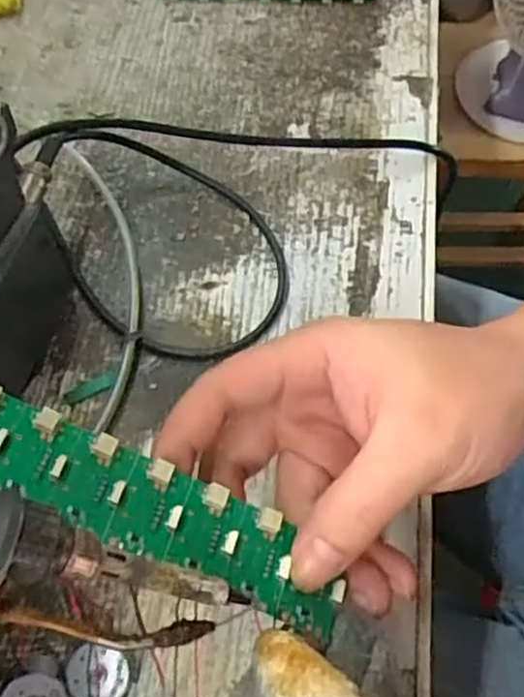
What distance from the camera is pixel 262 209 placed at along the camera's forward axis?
1.243ft

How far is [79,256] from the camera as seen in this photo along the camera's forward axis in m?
0.363

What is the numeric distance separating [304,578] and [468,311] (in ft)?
1.140

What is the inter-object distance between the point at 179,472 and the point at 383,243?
7.39 inches

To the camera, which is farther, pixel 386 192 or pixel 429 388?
pixel 386 192

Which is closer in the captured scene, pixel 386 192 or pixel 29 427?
pixel 29 427

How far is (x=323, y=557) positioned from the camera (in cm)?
23.0

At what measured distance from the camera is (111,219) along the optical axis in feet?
1.228

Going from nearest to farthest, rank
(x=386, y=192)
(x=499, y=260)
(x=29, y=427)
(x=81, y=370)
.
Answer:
(x=29, y=427) → (x=81, y=370) → (x=386, y=192) → (x=499, y=260)

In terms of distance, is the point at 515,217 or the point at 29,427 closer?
the point at 29,427

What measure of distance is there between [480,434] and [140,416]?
0.515 feet

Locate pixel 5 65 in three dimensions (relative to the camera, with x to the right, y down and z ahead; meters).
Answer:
(-0.156, -0.172, 0.421)

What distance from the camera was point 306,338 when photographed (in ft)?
0.828

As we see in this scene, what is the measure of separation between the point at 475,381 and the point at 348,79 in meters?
0.247

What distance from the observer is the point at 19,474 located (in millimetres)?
218

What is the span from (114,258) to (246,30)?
17.8cm

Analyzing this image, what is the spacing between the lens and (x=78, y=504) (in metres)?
0.221

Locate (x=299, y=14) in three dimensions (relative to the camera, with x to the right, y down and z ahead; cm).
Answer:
(2.4, -21.0, 44.2)

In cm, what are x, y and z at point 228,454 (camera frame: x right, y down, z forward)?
(-1.2, 3.8, 26.1)

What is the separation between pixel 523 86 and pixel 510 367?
2.126 ft

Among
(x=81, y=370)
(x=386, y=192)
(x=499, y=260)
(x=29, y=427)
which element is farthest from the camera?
(x=499, y=260)

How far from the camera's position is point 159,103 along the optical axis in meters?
0.411

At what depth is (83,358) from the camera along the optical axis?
1.116 feet
